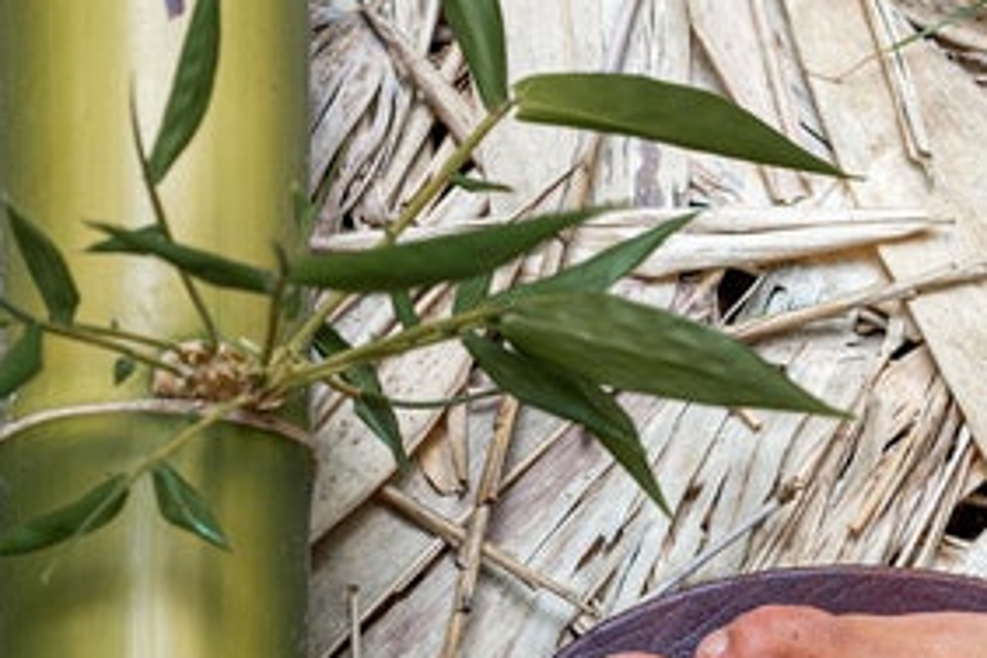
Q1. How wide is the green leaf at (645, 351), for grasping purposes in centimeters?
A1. ~1.3 cm

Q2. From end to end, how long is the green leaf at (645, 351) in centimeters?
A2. ~5.4 cm

